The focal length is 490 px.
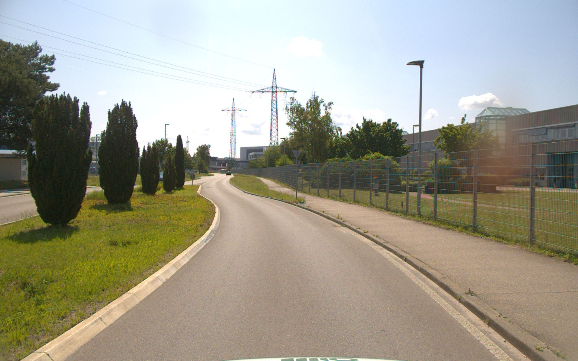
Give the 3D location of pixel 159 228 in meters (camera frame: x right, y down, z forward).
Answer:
(-3.52, 1.27, 12.72)

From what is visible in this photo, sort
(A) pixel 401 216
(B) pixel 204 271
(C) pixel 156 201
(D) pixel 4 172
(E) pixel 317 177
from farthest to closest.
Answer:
(D) pixel 4 172
(E) pixel 317 177
(C) pixel 156 201
(A) pixel 401 216
(B) pixel 204 271

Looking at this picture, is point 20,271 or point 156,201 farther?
point 156,201

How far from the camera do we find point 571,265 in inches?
311

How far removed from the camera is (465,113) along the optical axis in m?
37.6

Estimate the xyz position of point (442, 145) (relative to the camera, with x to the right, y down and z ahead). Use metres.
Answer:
(12.04, -2.47, 39.36)

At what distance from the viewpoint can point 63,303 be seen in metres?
5.46

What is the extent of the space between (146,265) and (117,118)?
1243 cm

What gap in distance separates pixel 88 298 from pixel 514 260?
22.5 ft

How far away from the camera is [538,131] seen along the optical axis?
68.6 metres

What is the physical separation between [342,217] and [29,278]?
11498 millimetres

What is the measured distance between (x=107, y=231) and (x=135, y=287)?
250 inches

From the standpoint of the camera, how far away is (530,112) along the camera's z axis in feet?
231

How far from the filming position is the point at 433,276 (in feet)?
25.1

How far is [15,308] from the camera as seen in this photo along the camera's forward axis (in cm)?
523

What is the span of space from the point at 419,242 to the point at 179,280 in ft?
19.3

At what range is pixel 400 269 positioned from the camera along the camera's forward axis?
840cm

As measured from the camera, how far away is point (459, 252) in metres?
9.42

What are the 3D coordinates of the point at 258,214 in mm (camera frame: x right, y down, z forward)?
(-1426, 1391, 19495)

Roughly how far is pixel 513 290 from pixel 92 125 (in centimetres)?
1068

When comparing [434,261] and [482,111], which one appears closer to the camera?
[434,261]

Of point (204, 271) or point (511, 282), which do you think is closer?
point (511, 282)

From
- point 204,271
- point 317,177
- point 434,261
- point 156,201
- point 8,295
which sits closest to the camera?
point 8,295
